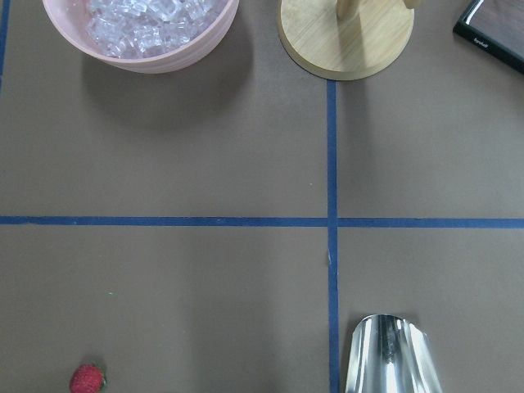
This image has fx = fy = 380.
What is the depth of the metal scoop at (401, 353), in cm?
36.1
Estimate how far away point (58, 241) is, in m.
0.426
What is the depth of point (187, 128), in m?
0.427
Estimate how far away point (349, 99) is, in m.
0.414
